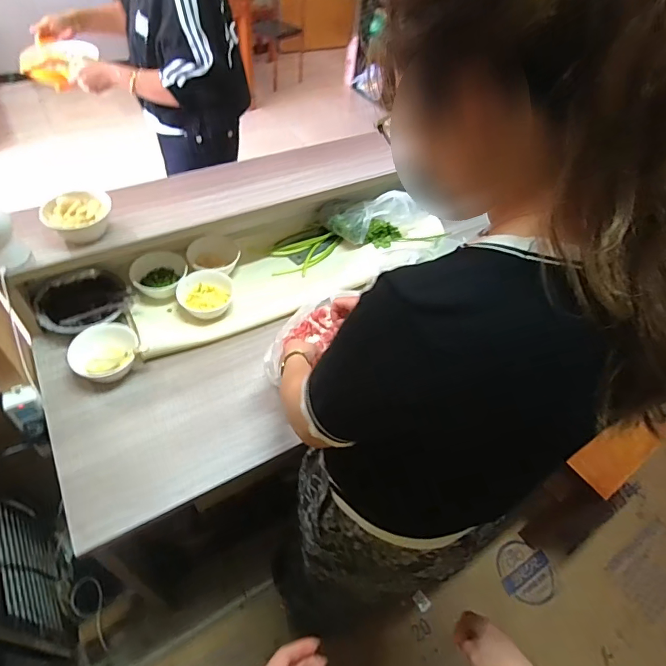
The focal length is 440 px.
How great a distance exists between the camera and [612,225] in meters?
0.296

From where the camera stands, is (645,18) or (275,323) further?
(275,323)

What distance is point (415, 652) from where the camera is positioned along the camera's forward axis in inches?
49.41

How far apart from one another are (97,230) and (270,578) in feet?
3.487

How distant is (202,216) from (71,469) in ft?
1.832

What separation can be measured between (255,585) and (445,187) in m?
1.263

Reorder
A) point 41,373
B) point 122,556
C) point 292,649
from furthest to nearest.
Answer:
point 122,556 → point 41,373 → point 292,649

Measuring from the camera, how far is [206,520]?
117.5 centimetres

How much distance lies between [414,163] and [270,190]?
0.651 m

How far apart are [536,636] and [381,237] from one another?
1215 mm

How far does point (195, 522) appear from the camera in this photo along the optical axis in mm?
1147

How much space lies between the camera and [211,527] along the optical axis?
1183mm

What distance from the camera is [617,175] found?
284 mm

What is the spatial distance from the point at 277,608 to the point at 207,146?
1371 mm

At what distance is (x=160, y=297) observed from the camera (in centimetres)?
95.8

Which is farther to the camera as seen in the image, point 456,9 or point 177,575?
point 177,575

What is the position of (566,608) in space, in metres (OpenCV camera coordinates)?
(0.684, 0.807, 1.354)

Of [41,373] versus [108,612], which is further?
[108,612]

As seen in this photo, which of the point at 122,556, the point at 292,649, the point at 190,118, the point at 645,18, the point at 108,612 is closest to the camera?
the point at 645,18

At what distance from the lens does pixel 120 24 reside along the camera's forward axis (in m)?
1.263

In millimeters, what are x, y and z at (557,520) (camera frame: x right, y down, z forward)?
(723, 604, 1476)

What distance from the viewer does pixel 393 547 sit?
57.4 cm

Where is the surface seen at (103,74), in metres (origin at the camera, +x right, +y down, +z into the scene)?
(-0.591, -0.664, 1.064)
